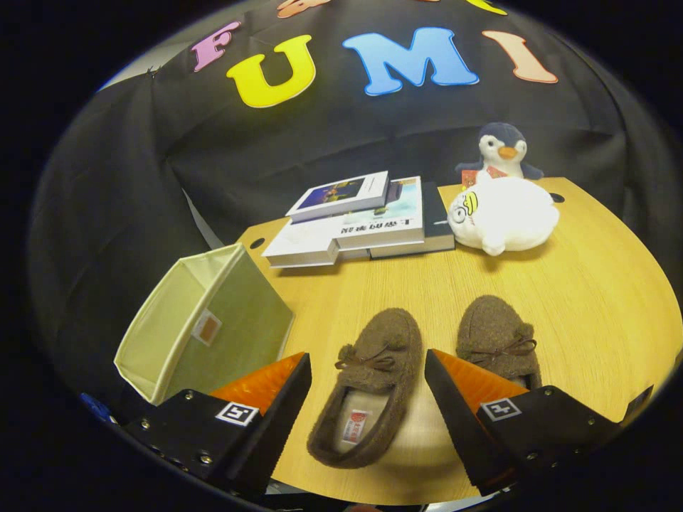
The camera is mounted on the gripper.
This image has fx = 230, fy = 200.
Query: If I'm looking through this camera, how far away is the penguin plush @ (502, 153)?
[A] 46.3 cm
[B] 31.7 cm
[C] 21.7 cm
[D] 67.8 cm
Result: [B] 31.7 cm
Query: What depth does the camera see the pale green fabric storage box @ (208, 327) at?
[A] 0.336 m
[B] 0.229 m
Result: [B] 0.229 m
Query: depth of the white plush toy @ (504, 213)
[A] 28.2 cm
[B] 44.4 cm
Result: [A] 28.2 cm
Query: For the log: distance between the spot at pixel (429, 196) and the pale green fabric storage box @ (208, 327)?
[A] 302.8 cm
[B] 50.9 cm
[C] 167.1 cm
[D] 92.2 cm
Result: [B] 50.9 cm
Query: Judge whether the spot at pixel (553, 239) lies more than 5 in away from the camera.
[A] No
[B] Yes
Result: [B] Yes
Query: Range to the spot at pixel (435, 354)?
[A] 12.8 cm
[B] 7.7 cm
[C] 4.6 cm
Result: [A] 12.8 cm
